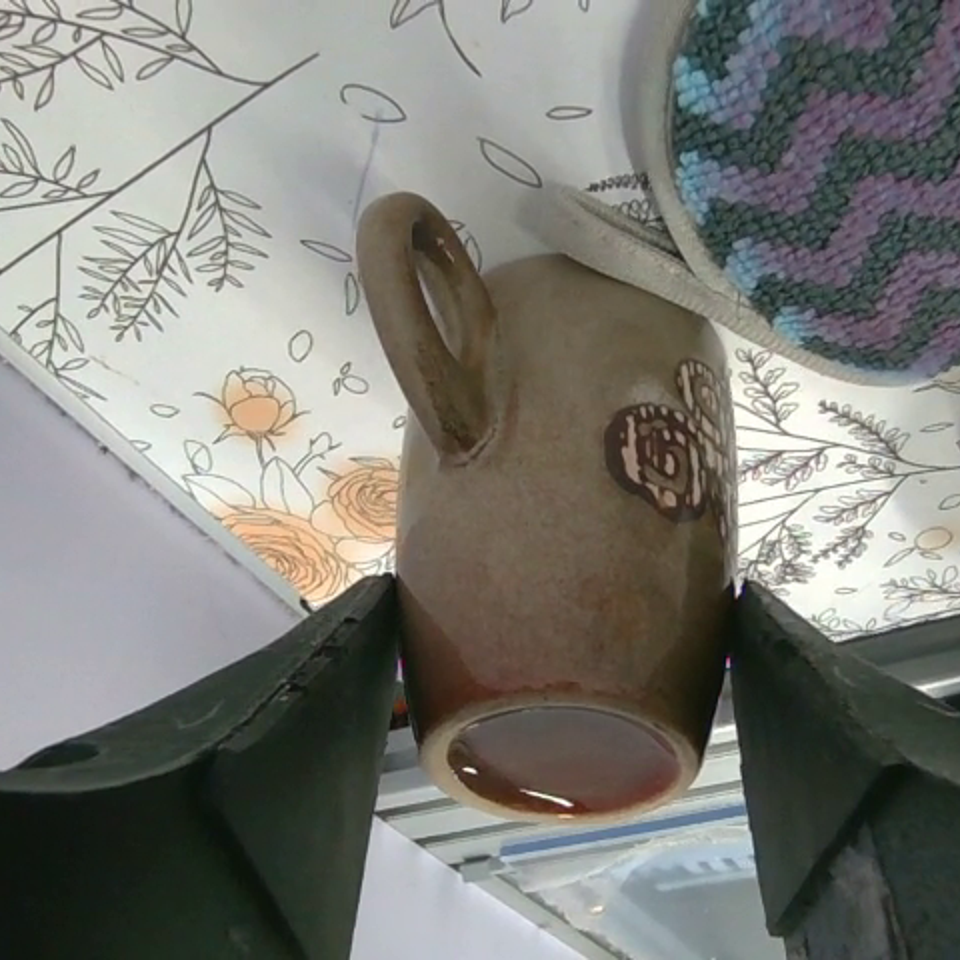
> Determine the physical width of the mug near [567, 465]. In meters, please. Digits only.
0.055
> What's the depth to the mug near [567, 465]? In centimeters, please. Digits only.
12.6
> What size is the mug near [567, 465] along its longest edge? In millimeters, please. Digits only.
95
